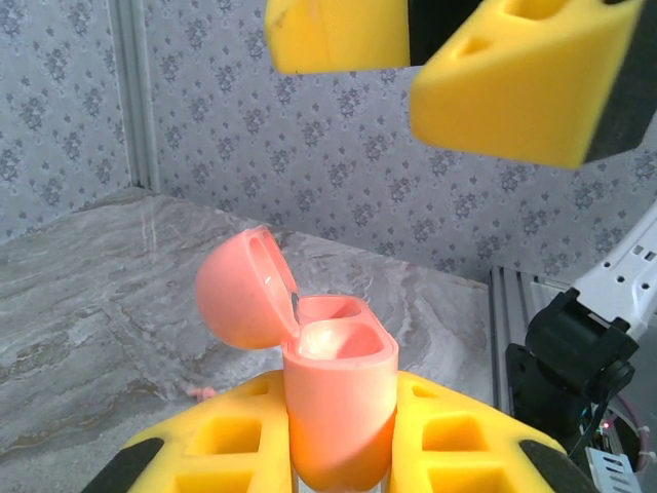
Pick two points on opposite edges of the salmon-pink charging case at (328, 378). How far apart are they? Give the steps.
Real size: about 4.9 cm
Opposite edges: (240, 233), (385, 471)
Apparent size = sqrt((385 - 240)^2 + (471 - 233)^2) = 279 px
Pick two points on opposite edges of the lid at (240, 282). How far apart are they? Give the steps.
Real size: about 2.0 cm
Opposite edges: (221, 244), (272, 346)
Apparent size = sqrt((272 - 221)^2 + (346 - 244)^2) = 114 px
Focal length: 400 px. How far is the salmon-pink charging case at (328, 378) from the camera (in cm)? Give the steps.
Depth = focal length * real size / apparent size = 400 * 4.9 / 279 = 7.0 cm
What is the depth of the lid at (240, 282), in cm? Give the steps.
Depth = focal length * real size / apparent size = 400 * 2.0 / 114 = 7.0 cm
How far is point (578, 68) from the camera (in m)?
0.071
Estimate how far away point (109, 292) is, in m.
0.531
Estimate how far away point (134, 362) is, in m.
0.439
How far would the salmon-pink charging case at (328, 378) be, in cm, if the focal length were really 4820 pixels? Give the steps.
Depth = focal length * real size / apparent size = 4820 * 4.9 / 279 = 84.7 cm
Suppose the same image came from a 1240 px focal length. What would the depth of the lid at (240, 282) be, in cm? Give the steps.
Depth = focal length * real size / apparent size = 1240 * 2.0 / 114 = 21.8 cm
